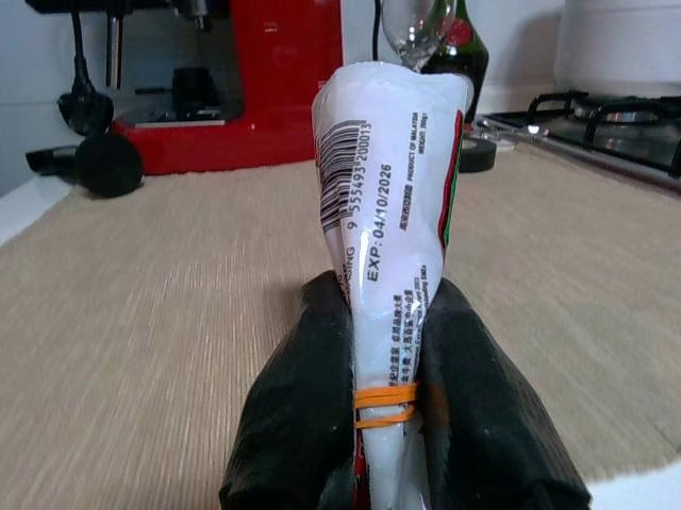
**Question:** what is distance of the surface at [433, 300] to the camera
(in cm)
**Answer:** Approximately 8.1 centimetres

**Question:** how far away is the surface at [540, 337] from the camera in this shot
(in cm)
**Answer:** Approximately 16.1 centimetres

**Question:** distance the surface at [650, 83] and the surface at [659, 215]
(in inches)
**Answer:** Approximately 9.4 inches

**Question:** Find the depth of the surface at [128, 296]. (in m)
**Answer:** Approximately 0.194 metres

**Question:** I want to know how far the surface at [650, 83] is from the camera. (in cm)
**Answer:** Approximately 42.5 centimetres

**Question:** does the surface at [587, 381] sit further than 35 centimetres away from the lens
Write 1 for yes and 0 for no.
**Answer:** 0

